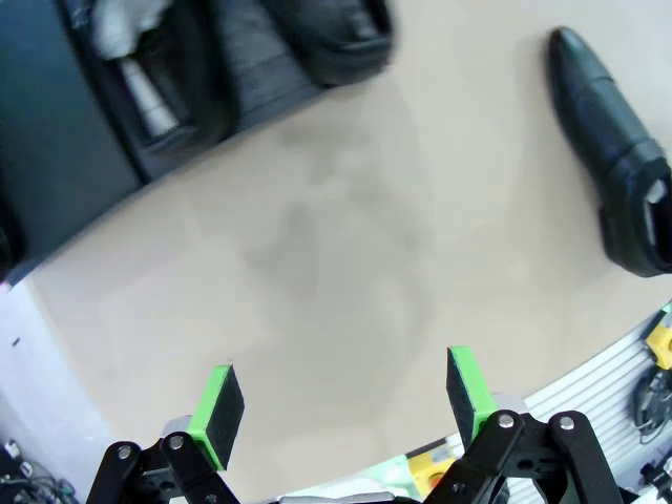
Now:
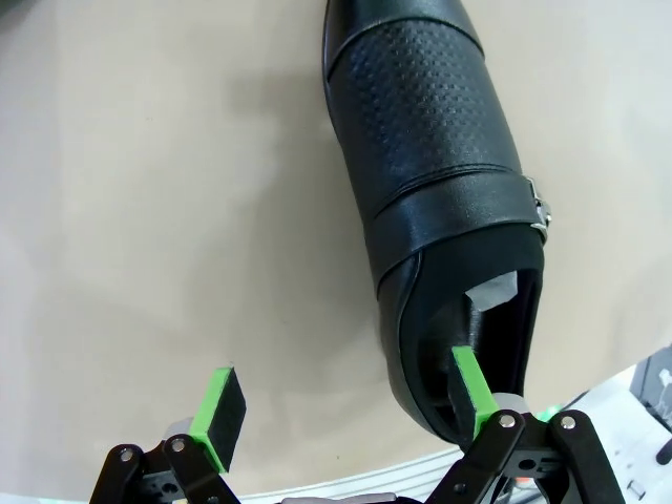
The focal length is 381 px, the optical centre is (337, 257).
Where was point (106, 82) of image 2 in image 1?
[446, 128]
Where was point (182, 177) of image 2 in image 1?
[501, 175]
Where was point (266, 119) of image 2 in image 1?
[532, 137]
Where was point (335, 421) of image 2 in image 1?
[587, 306]
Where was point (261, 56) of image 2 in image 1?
[521, 105]
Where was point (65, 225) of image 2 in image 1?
[435, 216]
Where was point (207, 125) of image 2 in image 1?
[507, 145]
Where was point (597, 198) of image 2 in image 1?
out of view
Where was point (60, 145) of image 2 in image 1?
[424, 168]
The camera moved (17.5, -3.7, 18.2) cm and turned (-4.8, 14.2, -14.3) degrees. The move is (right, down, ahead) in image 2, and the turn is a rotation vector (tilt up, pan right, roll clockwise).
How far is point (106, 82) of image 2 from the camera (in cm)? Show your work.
In image 1: (446, 128)
Lens distortion: too large to triangulate
Estimated depth ~ 16.4 cm
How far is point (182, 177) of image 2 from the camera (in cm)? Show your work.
In image 1: (501, 175)
Lens distortion: too large to triangulate
Estimated depth ~ 18.9 cm
